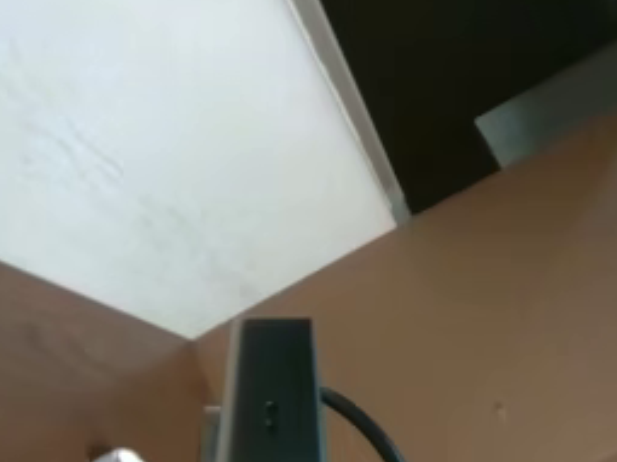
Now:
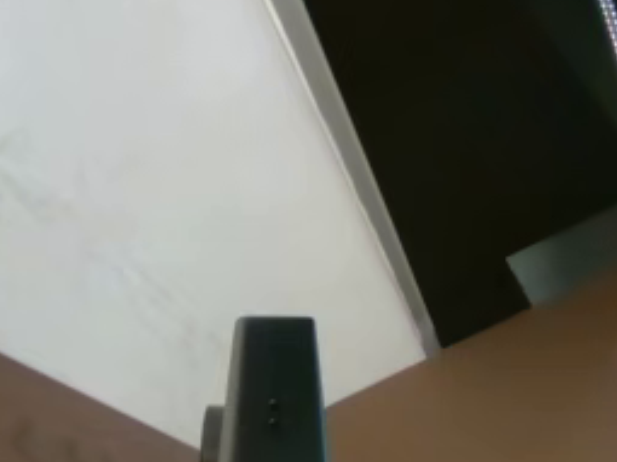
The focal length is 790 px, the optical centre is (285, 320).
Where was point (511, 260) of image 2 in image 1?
[480, 121]
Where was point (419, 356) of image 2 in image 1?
[390, 225]
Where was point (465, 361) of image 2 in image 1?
[436, 227]
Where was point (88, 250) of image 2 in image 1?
[27, 122]
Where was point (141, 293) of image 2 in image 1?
[91, 169]
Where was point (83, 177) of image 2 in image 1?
[11, 39]
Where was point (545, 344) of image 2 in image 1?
[516, 206]
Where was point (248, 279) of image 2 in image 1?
[203, 149]
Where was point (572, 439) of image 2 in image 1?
[543, 300]
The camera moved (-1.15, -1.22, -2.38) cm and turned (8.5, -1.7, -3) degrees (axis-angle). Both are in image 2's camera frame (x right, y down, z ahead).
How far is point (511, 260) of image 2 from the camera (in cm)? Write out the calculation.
In image 1: (480, 121)
Lens distortion: small
With the camera's turn undone = (480, 121) rotated by (-8.5, 1.7, 3) degrees = (507, 252)
Parallax in y = 252 - 260 = -8 px, too small to triangulate
Depth ≈ 103.5 cm
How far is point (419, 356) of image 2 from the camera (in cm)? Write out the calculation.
In image 1: (390, 225)
Lens distortion: small
With the camera's turn undone = (390, 225) rotated by (-8.5, 1.7, 3) degrees = (415, 349)
Parallax in y = 349 - 356 = -7 px, too small to triangulate
Depth ≈ 118.0 cm
